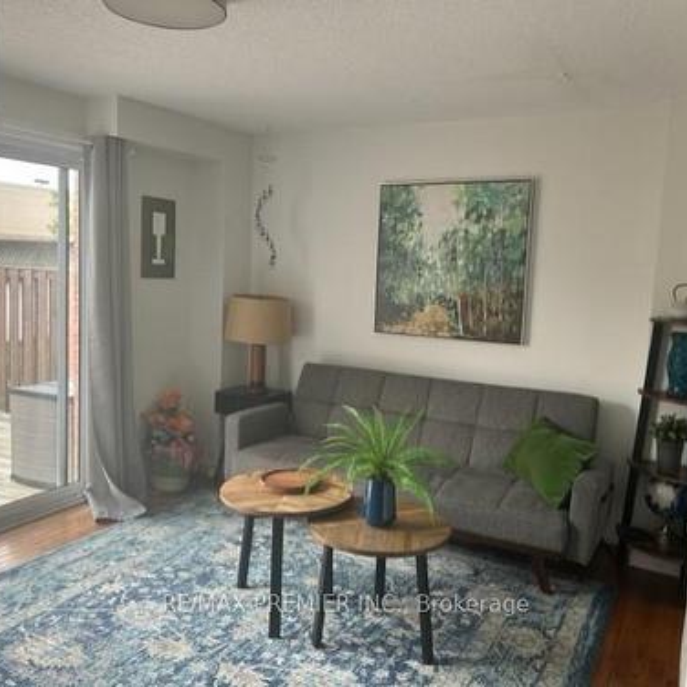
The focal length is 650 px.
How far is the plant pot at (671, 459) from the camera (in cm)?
313.5
